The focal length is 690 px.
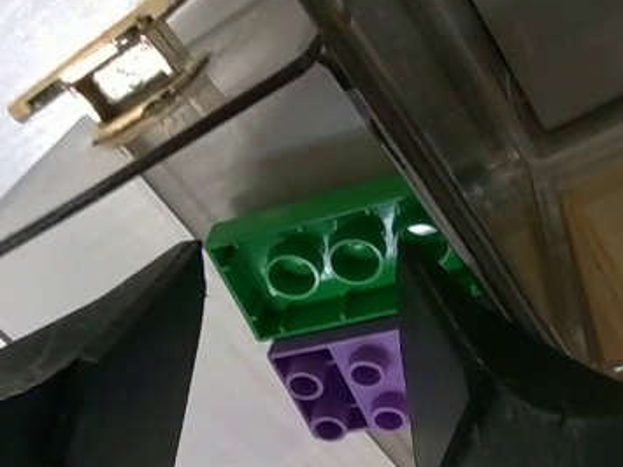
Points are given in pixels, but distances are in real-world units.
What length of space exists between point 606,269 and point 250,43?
0.252ft

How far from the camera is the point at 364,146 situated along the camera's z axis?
15.9cm

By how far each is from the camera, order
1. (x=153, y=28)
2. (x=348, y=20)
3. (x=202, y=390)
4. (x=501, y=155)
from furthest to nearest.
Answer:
(x=202, y=390), (x=501, y=155), (x=153, y=28), (x=348, y=20)

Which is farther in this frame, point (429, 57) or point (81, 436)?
point (429, 57)

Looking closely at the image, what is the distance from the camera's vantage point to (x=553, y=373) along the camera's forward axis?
80 millimetres

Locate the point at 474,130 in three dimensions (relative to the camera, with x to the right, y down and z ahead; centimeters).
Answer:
(3.6, -2.3, 15.1)

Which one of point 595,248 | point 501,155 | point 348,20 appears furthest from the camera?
point 501,155

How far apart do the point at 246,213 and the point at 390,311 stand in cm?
4.3

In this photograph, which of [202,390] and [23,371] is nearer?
[23,371]

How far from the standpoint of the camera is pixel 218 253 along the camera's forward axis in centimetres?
16.6

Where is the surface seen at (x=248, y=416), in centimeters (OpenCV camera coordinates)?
(-1.9, 5.6, 21.8)

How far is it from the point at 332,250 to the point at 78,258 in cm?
7.5

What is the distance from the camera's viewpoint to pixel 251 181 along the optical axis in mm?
168

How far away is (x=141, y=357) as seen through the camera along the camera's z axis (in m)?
0.10

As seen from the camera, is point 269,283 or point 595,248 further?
point 269,283

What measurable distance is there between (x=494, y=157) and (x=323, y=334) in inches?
2.27

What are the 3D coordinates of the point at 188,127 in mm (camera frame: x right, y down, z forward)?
(-16, -14, 90)

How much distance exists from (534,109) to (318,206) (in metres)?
0.05

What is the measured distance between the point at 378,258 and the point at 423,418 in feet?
0.19

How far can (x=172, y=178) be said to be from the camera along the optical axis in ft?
0.56

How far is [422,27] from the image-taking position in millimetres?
140

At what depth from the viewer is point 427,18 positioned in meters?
0.14

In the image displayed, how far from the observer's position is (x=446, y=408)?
0.09 m
